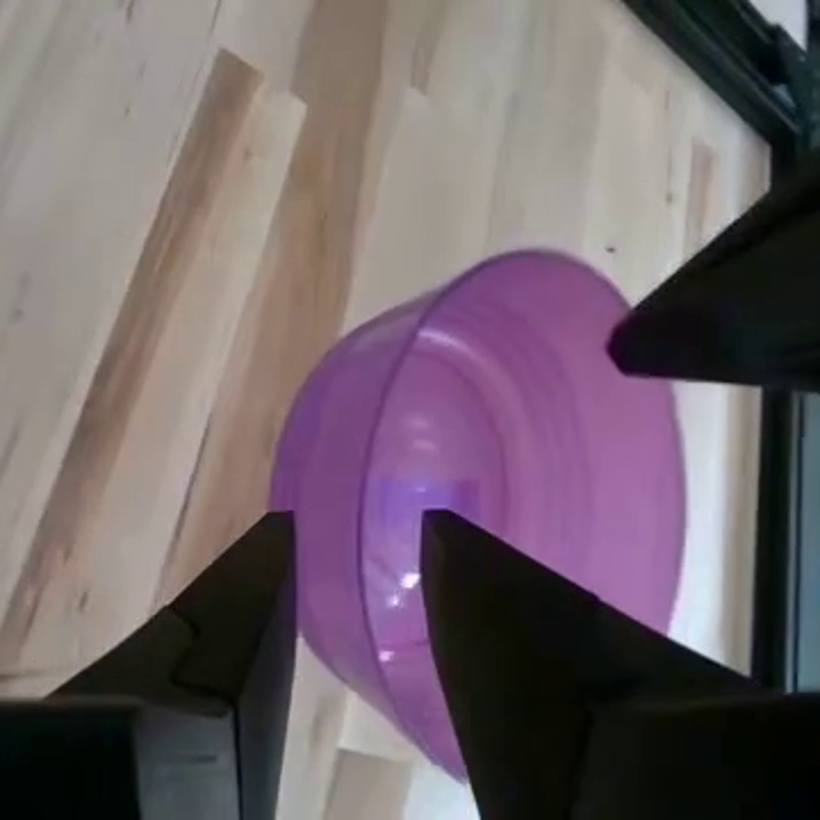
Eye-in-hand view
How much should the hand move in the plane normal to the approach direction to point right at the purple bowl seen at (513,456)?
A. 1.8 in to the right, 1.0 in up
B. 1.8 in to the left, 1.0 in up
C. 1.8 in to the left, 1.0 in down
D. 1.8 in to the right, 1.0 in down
D. 1.8 in to the right, 1.0 in down
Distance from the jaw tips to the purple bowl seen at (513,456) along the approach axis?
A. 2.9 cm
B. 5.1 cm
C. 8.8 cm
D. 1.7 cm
C. 8.8 cm
